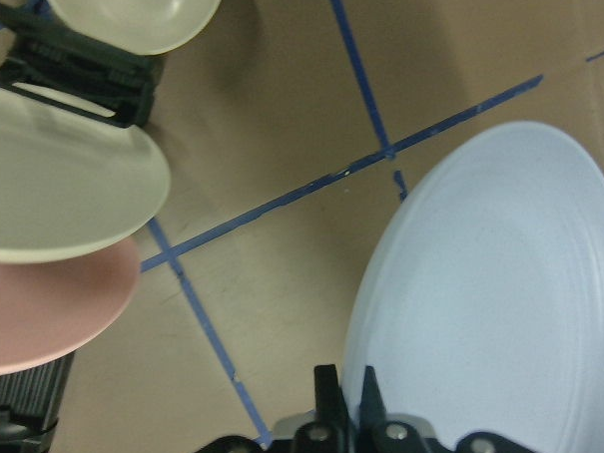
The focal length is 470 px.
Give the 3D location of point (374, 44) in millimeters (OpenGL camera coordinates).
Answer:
(70, 176, -449)

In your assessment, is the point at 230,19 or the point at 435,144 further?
the point at 435,144

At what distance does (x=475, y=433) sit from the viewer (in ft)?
0.38

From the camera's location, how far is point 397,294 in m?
0.19

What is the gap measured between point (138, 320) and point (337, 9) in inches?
14.30

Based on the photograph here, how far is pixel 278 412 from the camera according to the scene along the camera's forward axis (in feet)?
1.78

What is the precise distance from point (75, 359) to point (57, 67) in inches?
11.23

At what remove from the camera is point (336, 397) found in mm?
135

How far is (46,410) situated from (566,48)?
640 mm

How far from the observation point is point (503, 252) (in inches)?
8.44

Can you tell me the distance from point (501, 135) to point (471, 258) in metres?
0.06

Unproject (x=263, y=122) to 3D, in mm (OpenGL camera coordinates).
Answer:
(-37, 100, -450)

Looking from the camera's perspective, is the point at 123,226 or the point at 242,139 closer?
the point at 123,226

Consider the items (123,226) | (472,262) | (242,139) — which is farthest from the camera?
(242,139)

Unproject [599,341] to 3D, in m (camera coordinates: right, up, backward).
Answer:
(0.158, -0.061, -0.243)

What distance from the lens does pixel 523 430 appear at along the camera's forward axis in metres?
0.23

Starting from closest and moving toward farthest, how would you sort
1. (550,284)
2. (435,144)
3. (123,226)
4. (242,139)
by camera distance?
(550,284) < (123,226) < (242,139) < (435,144)

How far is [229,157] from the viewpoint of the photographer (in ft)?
1.49

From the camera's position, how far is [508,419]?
223 mm

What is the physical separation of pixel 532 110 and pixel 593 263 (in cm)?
31.7

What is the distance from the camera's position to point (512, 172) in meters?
0.20

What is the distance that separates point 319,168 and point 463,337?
0.29 m

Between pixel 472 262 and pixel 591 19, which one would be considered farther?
pixel 591 19
